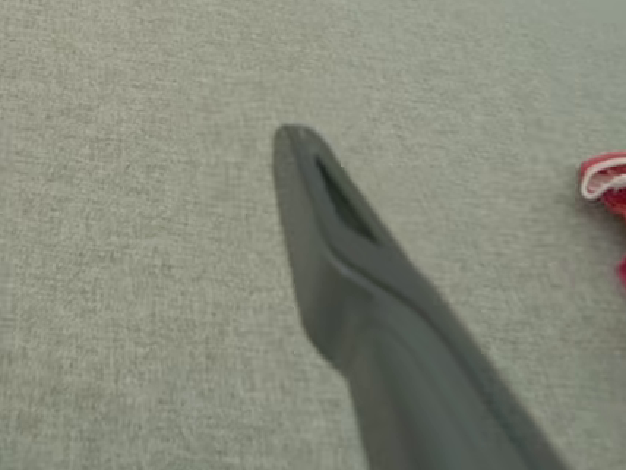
Checking: how far is the surface at x=8, y=16 from my camera right now in cm? Roughly is fine.

Approx. 24 cm.

How far back from the lens is the surface at x=72, y=245 in cm? Roughly is fine.

Approx. 19 cm.

What distance is the surface at x=419, y=110 from the camera at in cm? Roughly is fine.

Approx. 29 cm.

Is the surface at x=88, y=92 further back in the scene than the surface at x=619, y=129? Return a boolean.

False

